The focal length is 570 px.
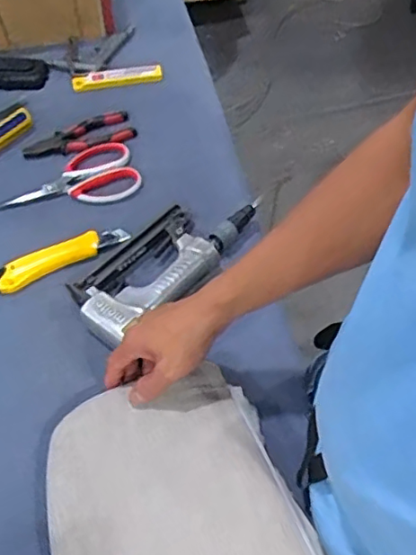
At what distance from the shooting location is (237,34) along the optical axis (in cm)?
216.5

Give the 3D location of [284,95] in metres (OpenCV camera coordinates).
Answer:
(0.264, -0.617, 2.054)

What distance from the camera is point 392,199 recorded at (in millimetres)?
441

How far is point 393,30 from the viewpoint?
6.976ft

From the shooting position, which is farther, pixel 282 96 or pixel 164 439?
pixel 282 96

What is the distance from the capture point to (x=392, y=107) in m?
1.973

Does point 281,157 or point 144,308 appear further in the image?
point 281,157

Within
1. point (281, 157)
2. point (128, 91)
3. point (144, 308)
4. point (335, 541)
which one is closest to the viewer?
point (335, 541)

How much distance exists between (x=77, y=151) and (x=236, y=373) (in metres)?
0.400

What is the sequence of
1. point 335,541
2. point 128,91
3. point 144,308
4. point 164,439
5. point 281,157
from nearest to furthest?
point 335,541 → point 164,439 → point 144,308 → point 128,91 → point 281,157

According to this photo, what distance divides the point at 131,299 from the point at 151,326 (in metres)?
0.136

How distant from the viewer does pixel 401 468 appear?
1.029 ft

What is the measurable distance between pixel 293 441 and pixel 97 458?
0.647 feet

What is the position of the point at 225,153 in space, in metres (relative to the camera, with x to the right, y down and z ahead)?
(0.023, -0.165, 0.798)

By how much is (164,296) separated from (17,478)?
0.252 meters

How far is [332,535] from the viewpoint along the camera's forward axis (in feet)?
1.557

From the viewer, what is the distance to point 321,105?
200.6 cm

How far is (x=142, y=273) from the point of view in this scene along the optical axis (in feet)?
2.321

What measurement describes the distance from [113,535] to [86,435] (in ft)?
0.353

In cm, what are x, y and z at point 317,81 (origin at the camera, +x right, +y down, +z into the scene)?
(38.3, -67.4, 208.1)

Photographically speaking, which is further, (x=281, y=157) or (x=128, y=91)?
(x=281, y=157)

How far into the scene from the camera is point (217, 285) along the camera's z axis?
0.508m

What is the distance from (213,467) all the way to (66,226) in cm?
37.9
